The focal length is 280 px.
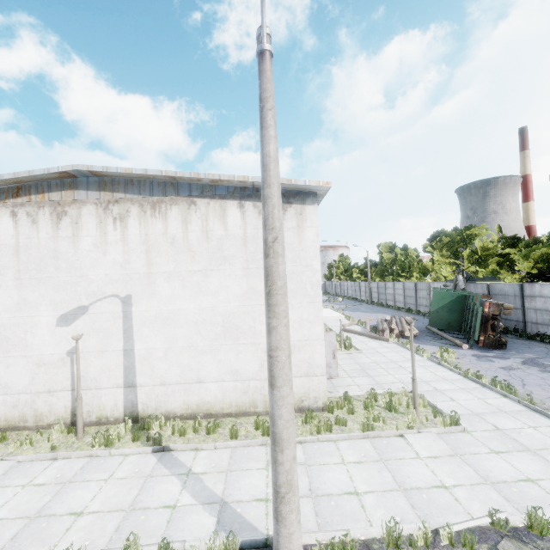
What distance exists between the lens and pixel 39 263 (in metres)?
9.70

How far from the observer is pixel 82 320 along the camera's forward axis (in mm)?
9711

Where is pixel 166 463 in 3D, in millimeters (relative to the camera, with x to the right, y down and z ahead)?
(-2940, 5102, 7438)

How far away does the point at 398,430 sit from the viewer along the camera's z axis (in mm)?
8211

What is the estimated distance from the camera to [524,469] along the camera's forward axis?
21.6ft

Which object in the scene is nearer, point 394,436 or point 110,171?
point 394,436

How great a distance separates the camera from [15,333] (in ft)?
31.6

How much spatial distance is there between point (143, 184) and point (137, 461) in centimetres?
876

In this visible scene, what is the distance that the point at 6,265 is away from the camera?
9.66 meters

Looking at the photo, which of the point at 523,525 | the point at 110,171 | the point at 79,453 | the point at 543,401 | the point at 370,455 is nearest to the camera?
the point at 523,525

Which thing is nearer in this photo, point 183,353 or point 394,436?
point 394,436

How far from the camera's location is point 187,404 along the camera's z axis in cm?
977

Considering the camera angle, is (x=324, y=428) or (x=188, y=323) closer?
(x=324, y=428)

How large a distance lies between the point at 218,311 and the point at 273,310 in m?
5.92

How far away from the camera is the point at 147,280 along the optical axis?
9.81 metres

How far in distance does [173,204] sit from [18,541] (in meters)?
9.03

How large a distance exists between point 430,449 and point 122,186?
41.8 ft

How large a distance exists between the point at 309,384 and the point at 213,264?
5.56 metres

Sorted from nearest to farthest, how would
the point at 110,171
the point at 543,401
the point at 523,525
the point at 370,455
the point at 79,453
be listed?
1. the point at 523,525
2. the point at 370,455
3. the point at 79,453
4. the point at 110,171
5. the point at 543,401

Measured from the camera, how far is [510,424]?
8547mm

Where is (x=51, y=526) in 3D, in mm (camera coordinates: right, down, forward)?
(-4565, 5145, 5629)

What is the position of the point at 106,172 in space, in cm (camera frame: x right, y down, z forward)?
(-570, -349, 934)

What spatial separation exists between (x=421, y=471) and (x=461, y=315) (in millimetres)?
18562
